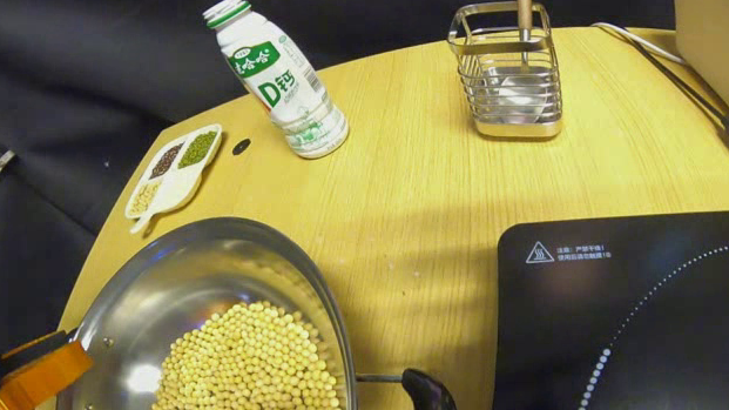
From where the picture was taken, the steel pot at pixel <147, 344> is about 0.256 m away.
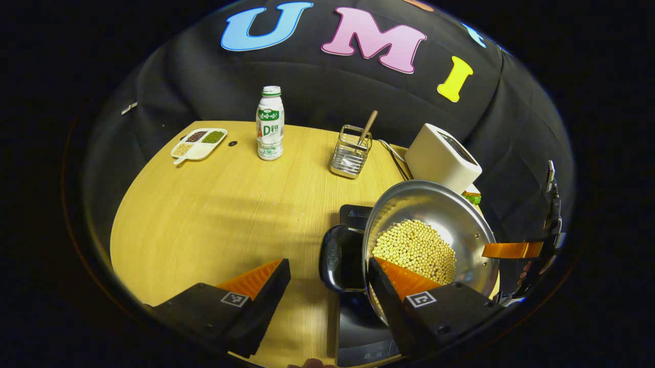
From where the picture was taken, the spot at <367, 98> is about 0.540 m away.
